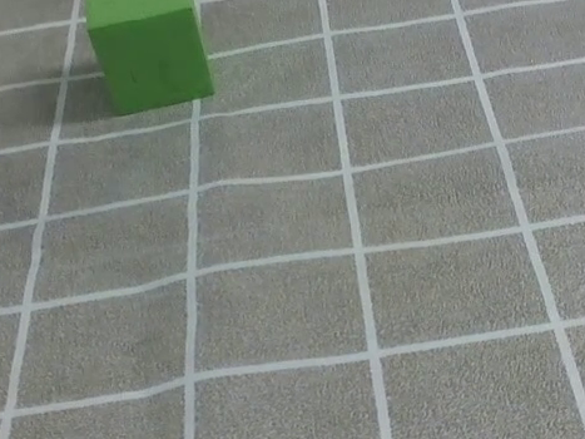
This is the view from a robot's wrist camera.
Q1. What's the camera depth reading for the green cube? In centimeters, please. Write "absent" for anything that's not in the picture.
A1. The distance between the lens and the green cube is 37.9 cm.

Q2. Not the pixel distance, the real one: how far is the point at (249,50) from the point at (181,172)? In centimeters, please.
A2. The distance from the point at (249,50) to the point at (181,172) is 7.2 cm.

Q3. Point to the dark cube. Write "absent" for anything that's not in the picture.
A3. absent

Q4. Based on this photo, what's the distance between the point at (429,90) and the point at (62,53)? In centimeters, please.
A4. The Euclidean distance from the point at (429,90) to the point at (62,53) measures 14.4 cm.

